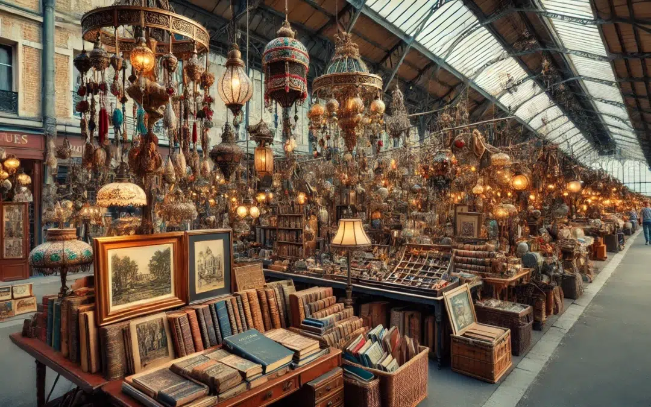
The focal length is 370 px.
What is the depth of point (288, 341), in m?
2.66
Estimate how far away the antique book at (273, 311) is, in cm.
307.8
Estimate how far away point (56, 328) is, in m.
2.51
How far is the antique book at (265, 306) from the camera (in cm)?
304.3
